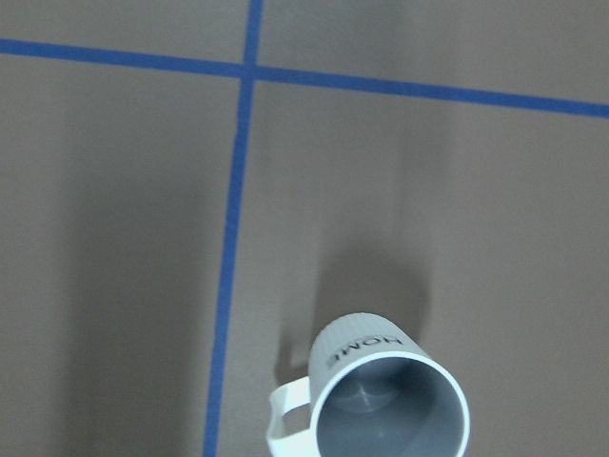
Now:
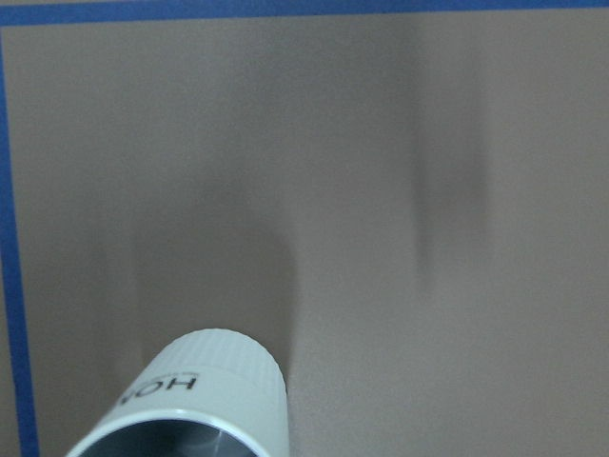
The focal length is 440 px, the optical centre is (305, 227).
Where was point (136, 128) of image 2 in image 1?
[340, 162]
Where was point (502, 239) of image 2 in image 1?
[583, 277]
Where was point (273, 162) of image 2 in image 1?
[431, 199]
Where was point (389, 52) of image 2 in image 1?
[523, 135]
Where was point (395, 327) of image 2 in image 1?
[499, 330]
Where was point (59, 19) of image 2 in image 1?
[299, 79]
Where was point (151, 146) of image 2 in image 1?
[348, 176]
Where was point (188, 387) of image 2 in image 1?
[399, 342]
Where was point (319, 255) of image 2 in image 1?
[453, 270]
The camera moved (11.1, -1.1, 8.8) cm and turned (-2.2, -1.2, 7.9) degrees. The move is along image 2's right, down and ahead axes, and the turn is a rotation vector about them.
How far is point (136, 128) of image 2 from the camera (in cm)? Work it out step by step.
In image 1: (340, 162)
Lens distortion: small
With the camera's turn undone = (340, 162) rotated by (2.2, 1.2, -7.9) degrees = (339, 140)
Parallax in x = 339 - 136 = 203 px
Pixels from centre = 339 - 305 = 34 px
Depth = (focal length × move right - pixels from centre × move ahead) / parallax = (440 × 11.1 - 34 × 8.8) / 203 = (4884 - 299.2) / 203 = 4584.8 / 203 = 22.6 cm
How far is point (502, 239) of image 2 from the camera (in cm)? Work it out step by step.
In image 1: (583, 277)
Lens distortion: small
With the camera's turn undone = (583, 277) rotated by (2.2, 1.2, -7.9) degrees = (599, 221)
Parallax in x = 599 - 502 = 97 px
Pixels from centre = 599 - 305 = 294 px
Depth = (focal length × move right - pixels from centre × move ahead) / parallax = (440 × 11.1 - 294 × 8.8) / 97 = (4884 - 2587.2) / 97 = 2296.8 / 97 = 23.7 cm
